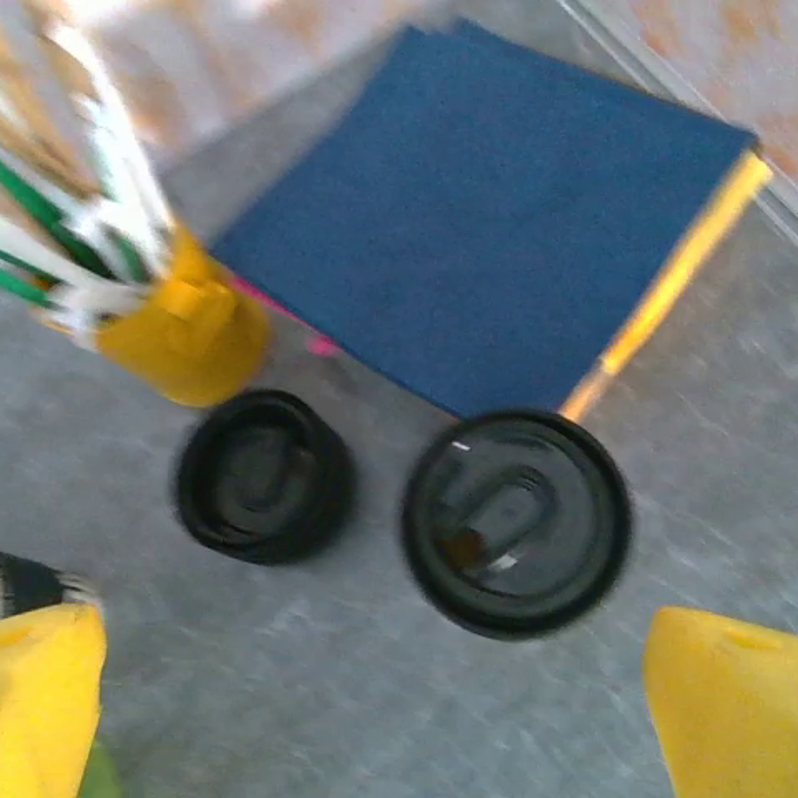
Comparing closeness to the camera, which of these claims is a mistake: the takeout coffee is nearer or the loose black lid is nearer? The loose black lid is nearer.
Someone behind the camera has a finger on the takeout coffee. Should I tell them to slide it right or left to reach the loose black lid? Left.
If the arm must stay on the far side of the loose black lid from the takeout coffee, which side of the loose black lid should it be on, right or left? Left.
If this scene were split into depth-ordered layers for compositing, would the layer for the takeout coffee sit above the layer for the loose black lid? Yes.
